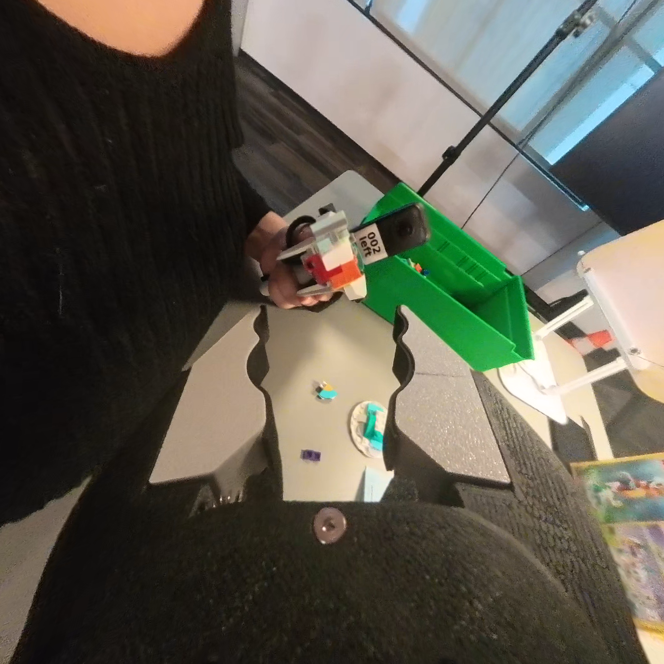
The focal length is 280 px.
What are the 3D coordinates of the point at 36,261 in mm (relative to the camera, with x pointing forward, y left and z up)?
(101, 107, 26)

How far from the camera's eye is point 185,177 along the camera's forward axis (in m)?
0.162

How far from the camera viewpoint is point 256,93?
2.260 metres

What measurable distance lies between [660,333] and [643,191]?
1098 mm

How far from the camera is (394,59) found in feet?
7.045

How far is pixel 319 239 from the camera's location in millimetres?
126

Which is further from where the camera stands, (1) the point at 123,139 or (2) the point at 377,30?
(2) the point at 377,30

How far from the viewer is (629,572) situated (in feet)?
1.120

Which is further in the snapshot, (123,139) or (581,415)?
(581,415)

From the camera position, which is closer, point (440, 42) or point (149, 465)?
point (149, 465)

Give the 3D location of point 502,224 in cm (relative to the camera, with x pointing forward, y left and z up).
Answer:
(253.1, -155.1, 97.2)

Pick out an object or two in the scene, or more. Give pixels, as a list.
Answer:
- green bin [449, 287]

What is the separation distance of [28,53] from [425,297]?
36.4 centimetres

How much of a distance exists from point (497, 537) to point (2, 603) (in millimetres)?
264

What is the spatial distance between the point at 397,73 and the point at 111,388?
296.1cm

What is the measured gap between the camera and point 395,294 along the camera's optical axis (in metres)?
0.389

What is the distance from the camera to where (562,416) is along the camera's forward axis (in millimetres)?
518

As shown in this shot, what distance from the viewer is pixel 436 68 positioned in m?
2.110
